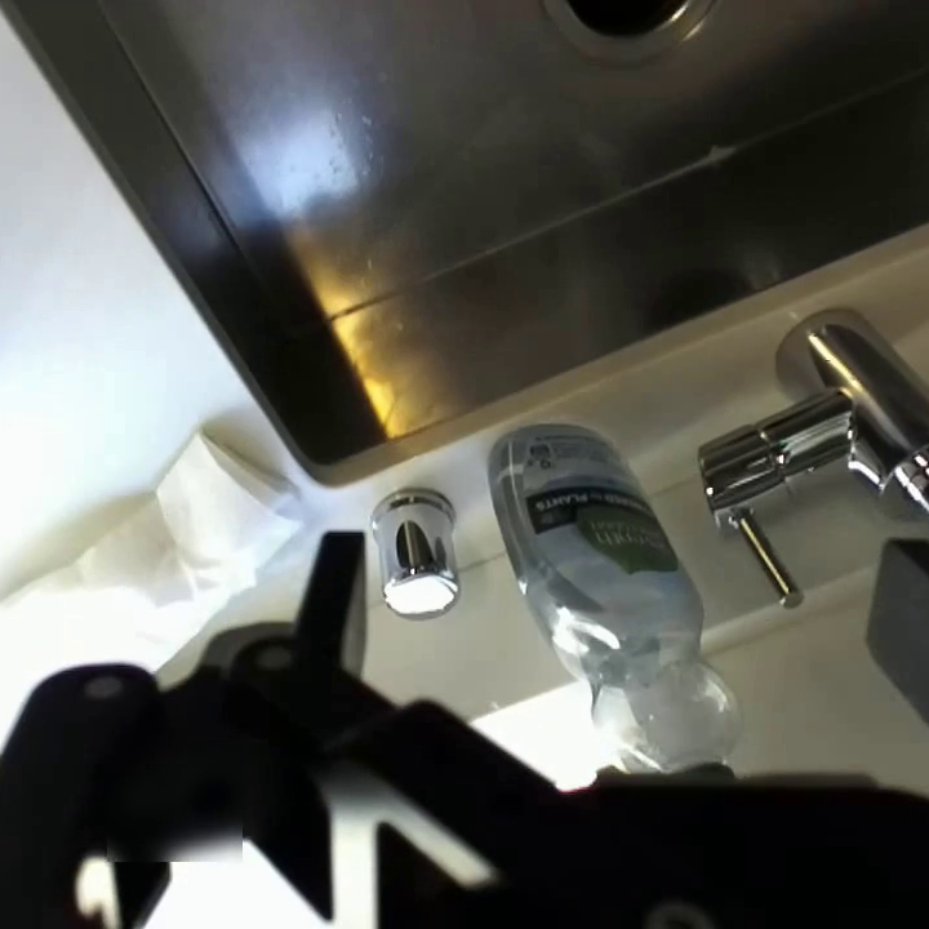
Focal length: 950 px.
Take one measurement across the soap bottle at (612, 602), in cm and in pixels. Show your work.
True size: about 7.4 cm
Edge pixels: (547, 637), (683, 566)
Apparent size = sqrt((683 - 547)^2 + (637 - 566)^2) = 153 px
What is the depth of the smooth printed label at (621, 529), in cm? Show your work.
True size: about 7.1 cm
Edge pixels: (536, 492), (672, 552)
Apparent size = sqrt((672 - 536)^2 + (552 - 492)^2) = 149 px
Distance from the camera = focal length * true size / apparent size = 950 * 7.1 / 149 = 45.3 cm
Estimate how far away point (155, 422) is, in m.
0.456
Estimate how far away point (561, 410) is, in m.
0.509
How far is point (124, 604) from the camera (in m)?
0.479
